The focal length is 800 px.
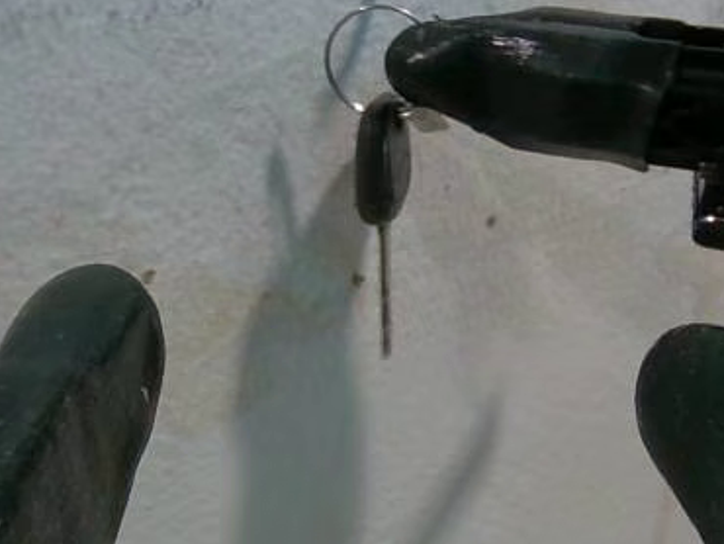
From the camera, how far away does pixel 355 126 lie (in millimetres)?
241

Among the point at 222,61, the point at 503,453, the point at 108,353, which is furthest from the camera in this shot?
the point at 503,453

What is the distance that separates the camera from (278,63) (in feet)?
0.733

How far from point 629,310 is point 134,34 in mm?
225

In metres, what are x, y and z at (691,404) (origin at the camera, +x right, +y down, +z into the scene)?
(0.039, 0.016, 0.094)

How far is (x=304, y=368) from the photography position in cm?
25.6

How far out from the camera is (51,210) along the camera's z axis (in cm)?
20.5

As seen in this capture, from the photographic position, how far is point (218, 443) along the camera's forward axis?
0.247 meters

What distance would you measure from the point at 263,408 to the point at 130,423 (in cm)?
16.5

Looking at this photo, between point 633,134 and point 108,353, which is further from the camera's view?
point 633,134

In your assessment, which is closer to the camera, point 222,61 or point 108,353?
point 108,353

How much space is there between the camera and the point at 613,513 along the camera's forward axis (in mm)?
383

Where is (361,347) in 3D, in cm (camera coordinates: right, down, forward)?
(0.0, 2.6, 26.5)

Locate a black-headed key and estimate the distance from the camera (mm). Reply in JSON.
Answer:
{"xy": [380, 200], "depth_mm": 237}

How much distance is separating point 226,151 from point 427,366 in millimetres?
109

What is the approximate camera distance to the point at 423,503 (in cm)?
31.1

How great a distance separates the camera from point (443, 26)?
0.627ft

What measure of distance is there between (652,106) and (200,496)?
0.175 meters
